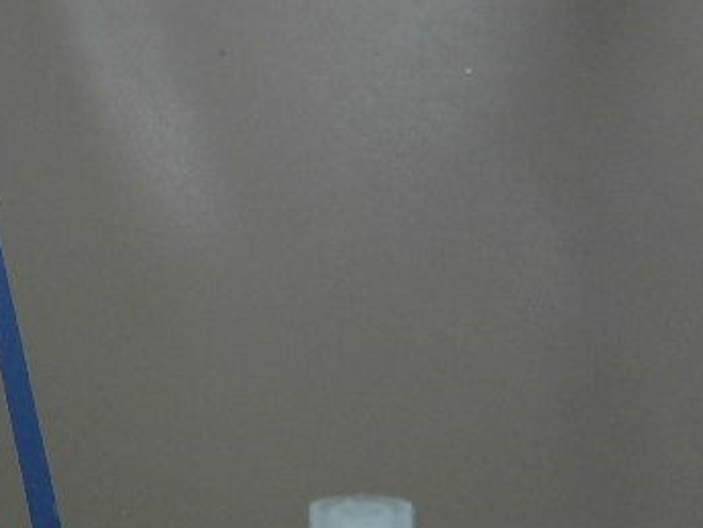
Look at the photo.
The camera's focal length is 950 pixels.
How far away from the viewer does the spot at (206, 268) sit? 39.3 cm.
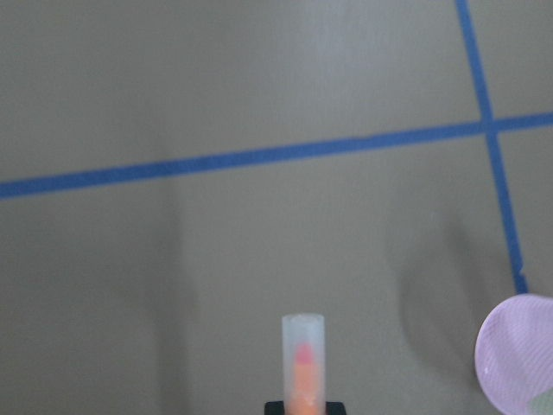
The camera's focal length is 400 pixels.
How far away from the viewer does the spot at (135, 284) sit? 24.7 cm.
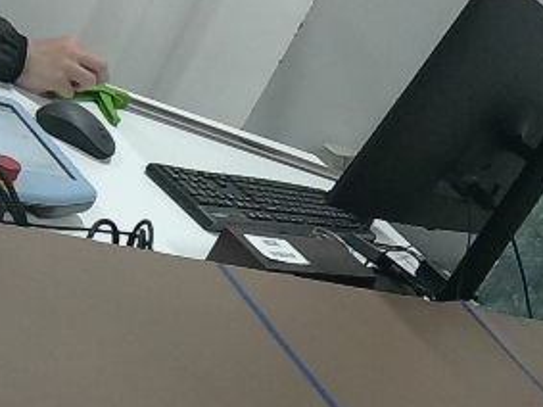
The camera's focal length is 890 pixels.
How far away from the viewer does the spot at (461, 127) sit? 111.3 cm.
